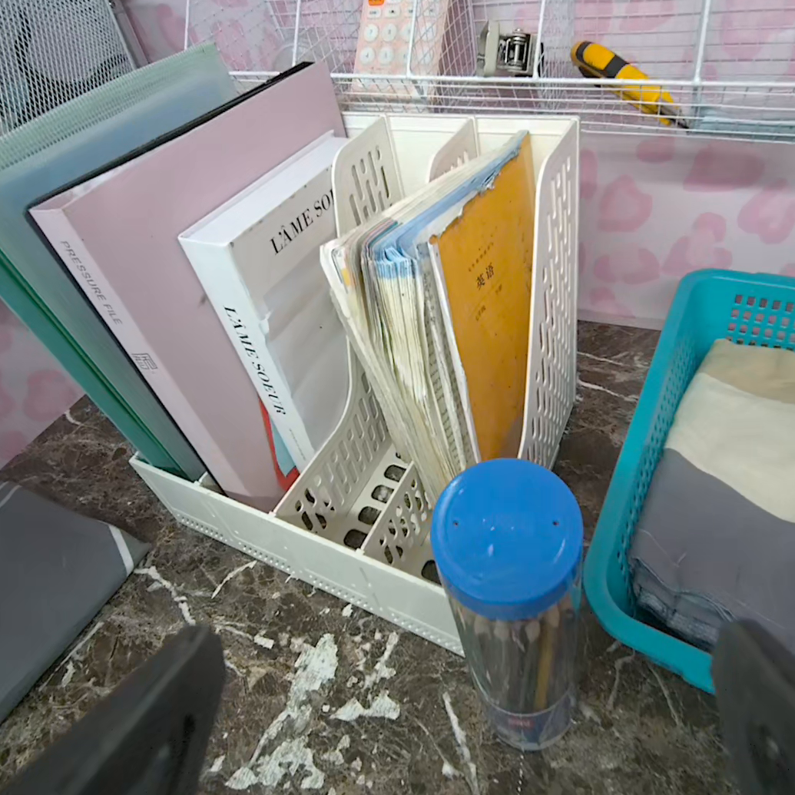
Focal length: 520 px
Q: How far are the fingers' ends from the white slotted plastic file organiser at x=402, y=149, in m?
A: ~0.408 m.
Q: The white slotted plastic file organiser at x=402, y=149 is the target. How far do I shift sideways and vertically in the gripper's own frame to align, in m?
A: Left 0.053 m; up 0.042 m.
